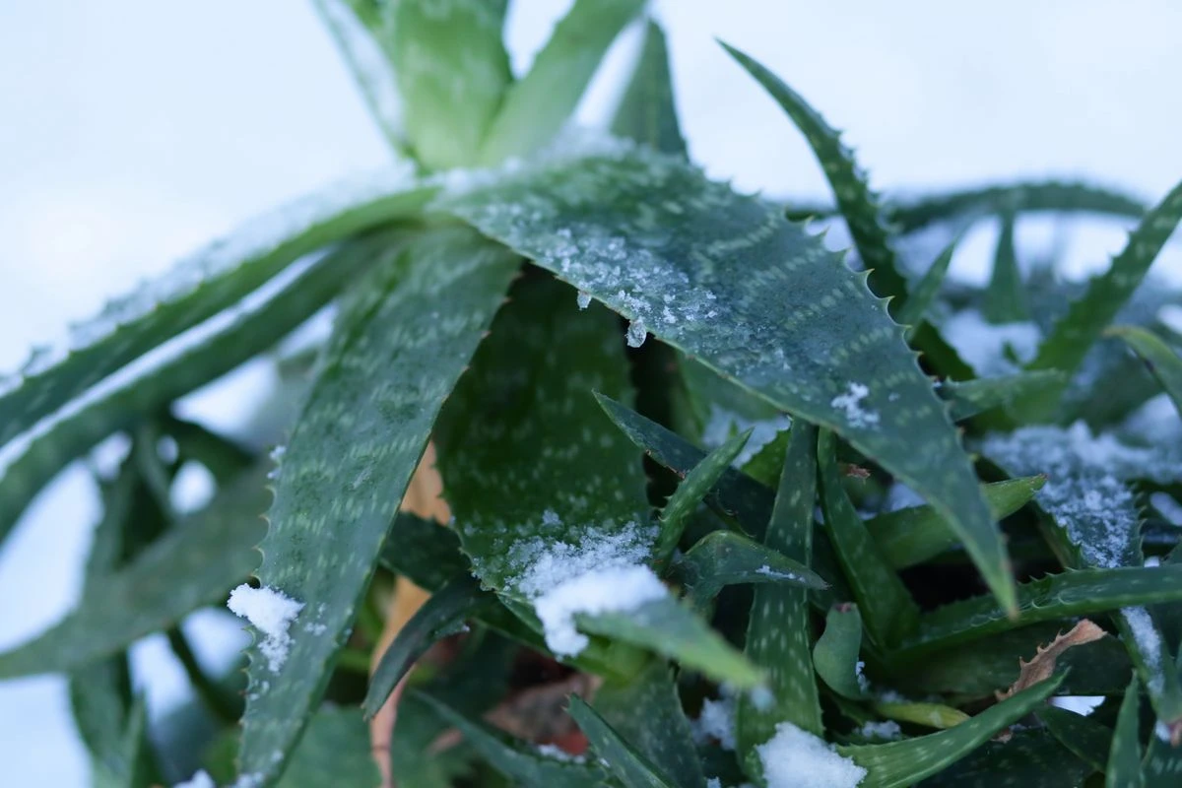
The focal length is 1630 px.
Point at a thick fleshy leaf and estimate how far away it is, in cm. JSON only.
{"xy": [753, 311], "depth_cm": 41.1}
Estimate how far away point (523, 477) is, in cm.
45.9
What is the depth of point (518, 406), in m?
0.491
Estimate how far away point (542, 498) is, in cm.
44.9
